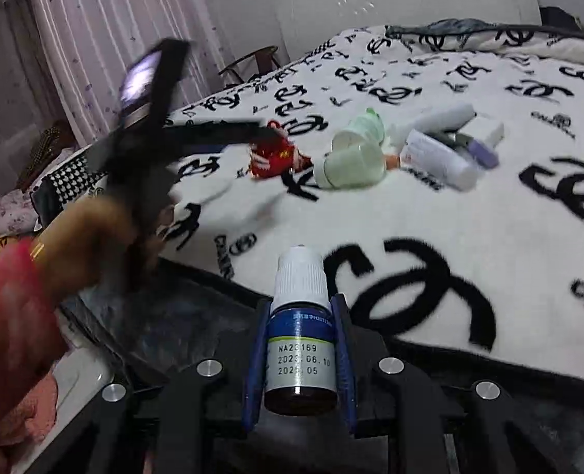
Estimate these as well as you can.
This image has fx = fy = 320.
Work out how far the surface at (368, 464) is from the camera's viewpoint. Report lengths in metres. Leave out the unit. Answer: 0.140
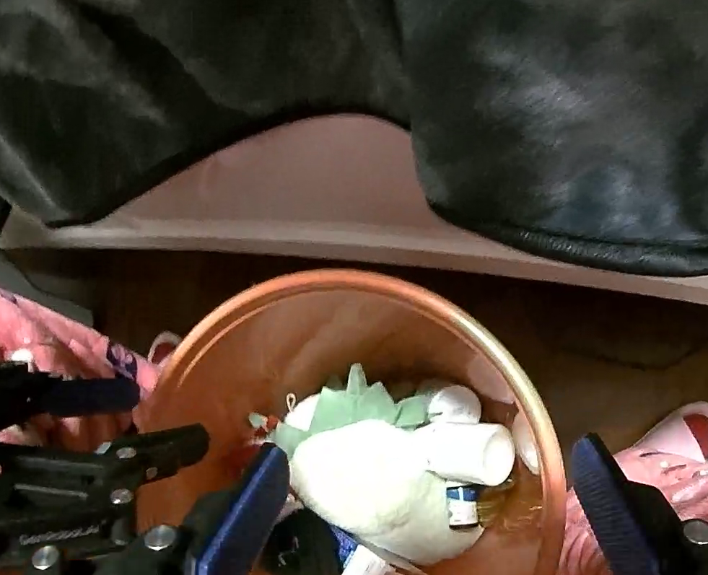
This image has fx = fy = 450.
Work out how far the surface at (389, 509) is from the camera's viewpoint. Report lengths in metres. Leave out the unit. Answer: 0.283
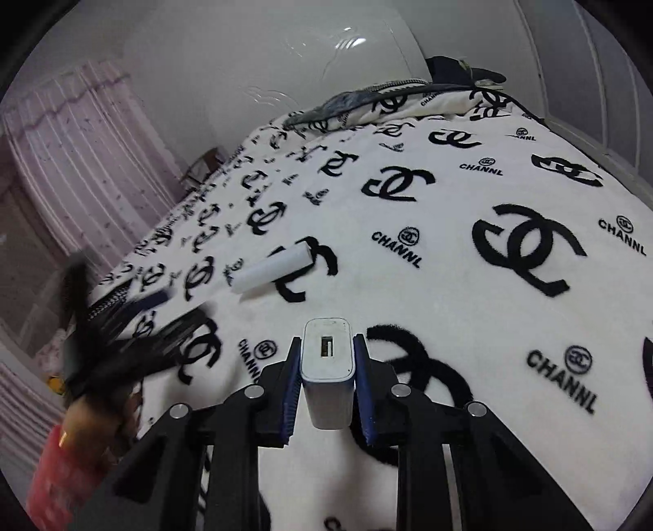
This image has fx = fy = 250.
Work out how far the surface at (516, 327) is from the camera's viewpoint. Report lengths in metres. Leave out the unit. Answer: 0.143
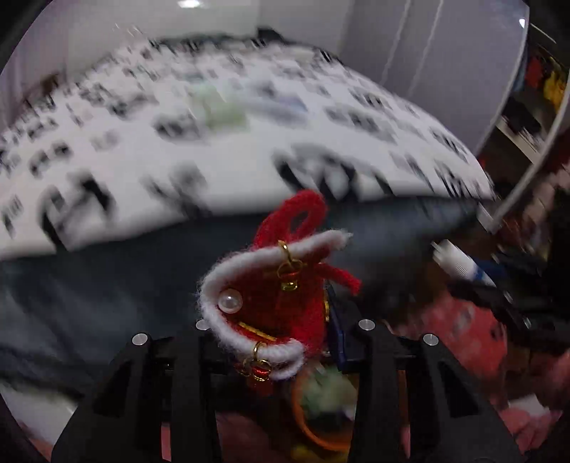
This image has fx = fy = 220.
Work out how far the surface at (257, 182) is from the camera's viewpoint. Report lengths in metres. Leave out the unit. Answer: 0.190
